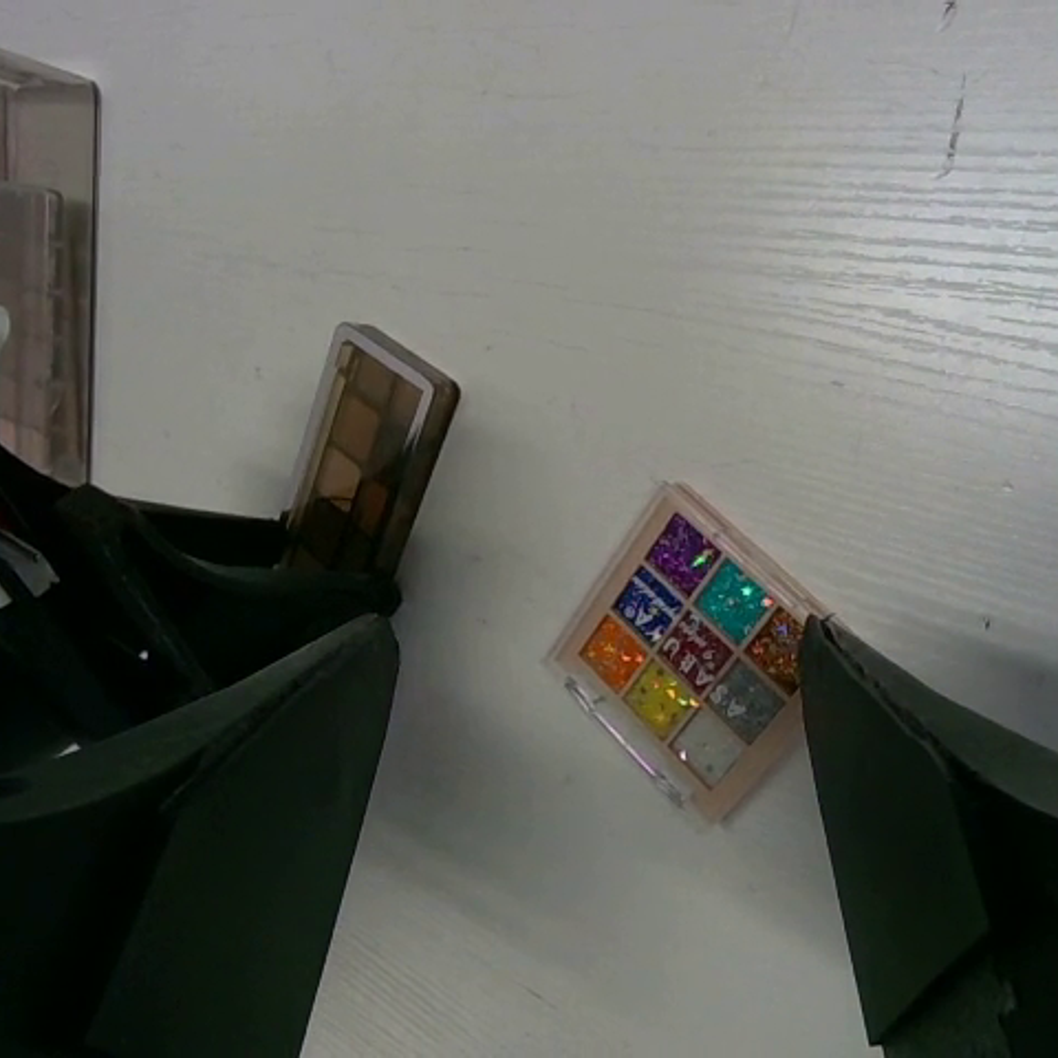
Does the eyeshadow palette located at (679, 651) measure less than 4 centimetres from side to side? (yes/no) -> no
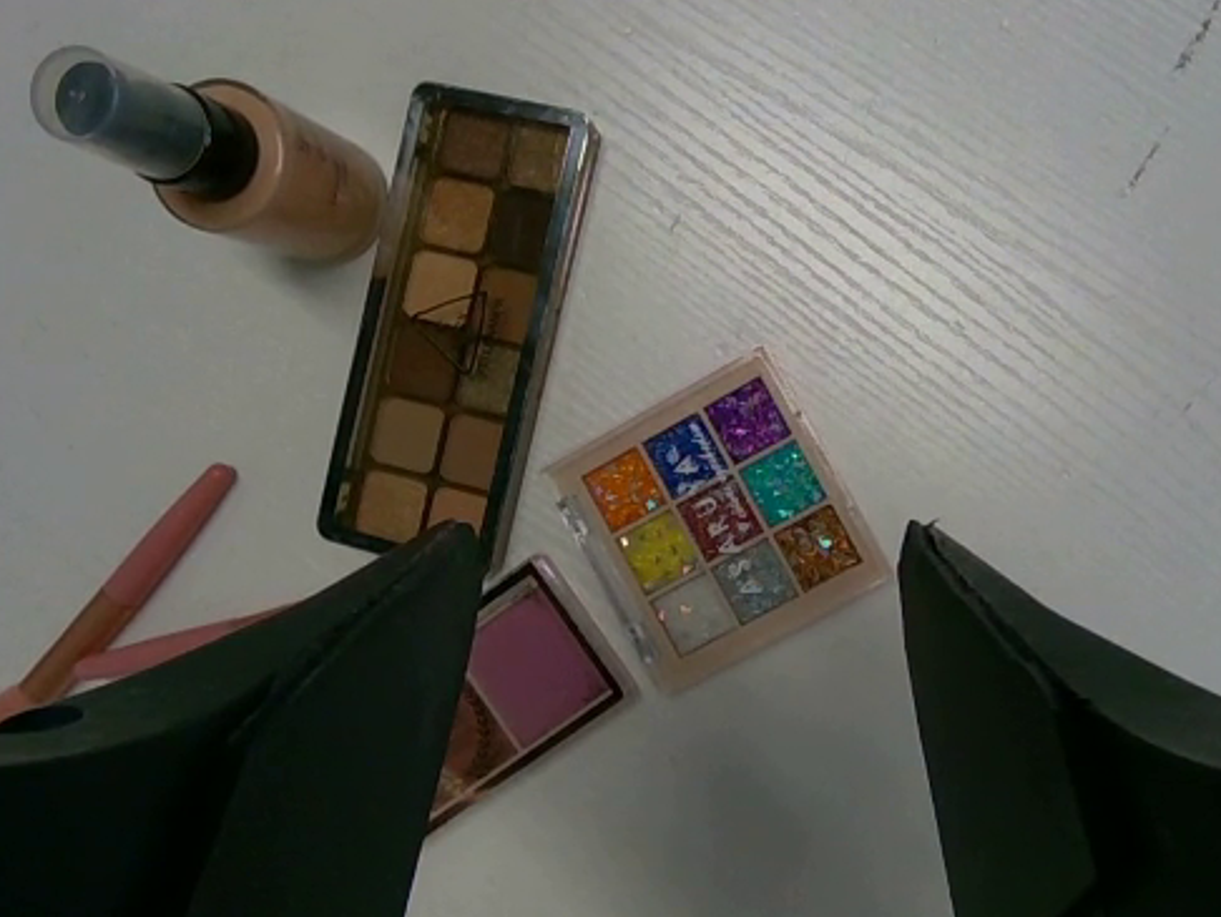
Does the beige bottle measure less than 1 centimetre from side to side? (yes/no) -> no
